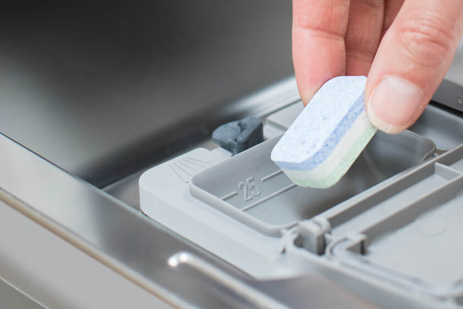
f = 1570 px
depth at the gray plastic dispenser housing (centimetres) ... 43.6
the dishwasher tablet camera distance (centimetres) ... 43.1
